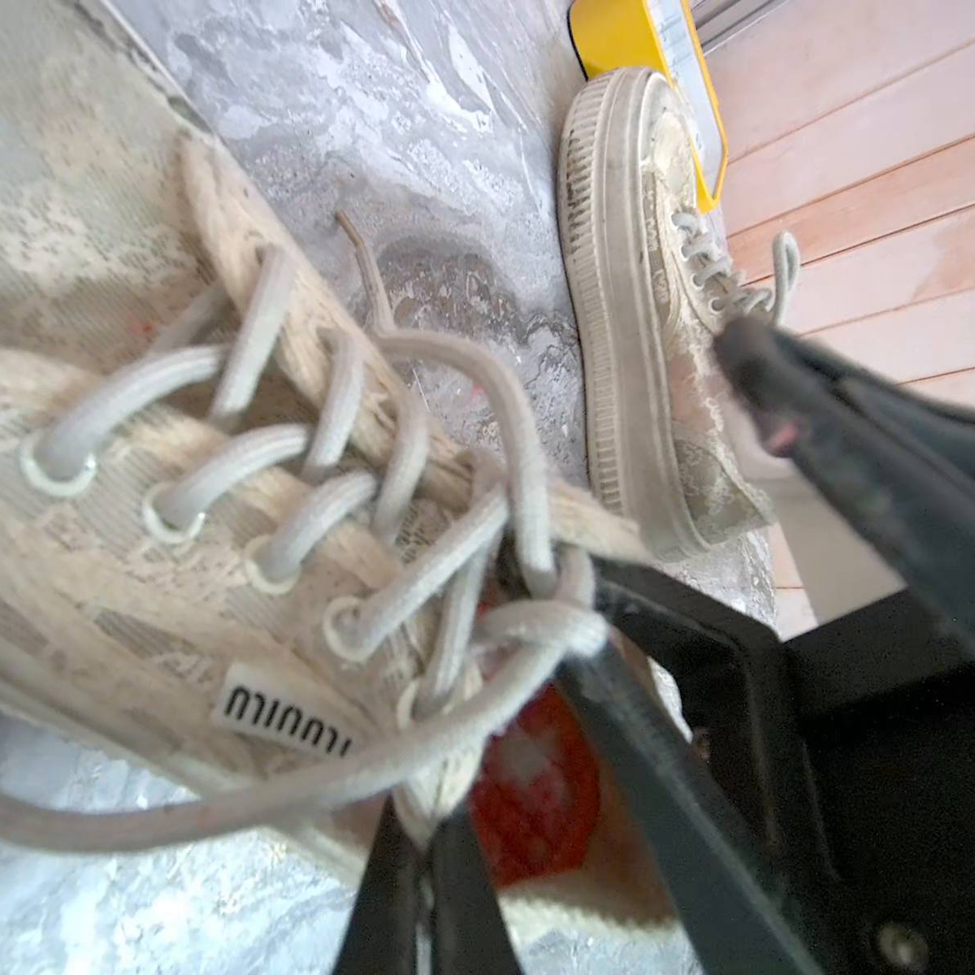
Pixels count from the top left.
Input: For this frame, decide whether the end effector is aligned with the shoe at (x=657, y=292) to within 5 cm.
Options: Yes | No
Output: No
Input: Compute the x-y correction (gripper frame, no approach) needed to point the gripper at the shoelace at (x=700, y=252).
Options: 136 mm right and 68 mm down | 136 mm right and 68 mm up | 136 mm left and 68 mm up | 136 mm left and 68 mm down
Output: 136 mm right and 68 mm up
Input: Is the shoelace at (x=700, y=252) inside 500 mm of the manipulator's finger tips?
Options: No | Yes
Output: Yes
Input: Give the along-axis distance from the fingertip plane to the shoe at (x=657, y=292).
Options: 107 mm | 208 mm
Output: 208 mm
